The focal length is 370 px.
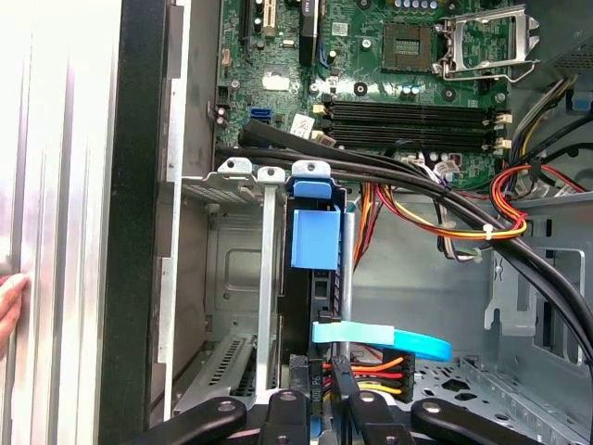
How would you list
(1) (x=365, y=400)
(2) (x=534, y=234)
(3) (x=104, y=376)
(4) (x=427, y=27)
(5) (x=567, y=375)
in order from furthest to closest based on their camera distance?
(4) (x=427, y=27)
(2) (x=534, y=234)
(5) (x=567, y=375)
(3) (x=104, y=376)
(1) (x=365, y=400)

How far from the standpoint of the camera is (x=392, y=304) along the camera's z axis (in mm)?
321

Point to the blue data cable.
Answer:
(389, 338)

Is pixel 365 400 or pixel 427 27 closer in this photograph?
pixel 365 400

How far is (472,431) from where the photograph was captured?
0.10 meters

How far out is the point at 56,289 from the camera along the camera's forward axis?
1.049ft

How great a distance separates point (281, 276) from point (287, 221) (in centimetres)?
2.6

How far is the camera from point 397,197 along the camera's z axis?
0.32 metres

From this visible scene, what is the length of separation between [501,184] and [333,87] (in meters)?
0.15

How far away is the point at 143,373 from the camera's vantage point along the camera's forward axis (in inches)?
5.78

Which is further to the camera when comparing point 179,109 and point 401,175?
point 401,175

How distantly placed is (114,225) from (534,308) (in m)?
0.28

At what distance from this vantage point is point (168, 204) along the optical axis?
0.15m

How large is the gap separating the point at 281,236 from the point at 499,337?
23.6 centimetres

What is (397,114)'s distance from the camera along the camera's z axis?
0.985ft

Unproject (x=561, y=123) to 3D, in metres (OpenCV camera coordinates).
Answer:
(0.228, -0.088, 0.311)

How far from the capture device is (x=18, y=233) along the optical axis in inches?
12.61

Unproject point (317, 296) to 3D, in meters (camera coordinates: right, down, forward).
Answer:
(0.009, 0.032, 0.166)
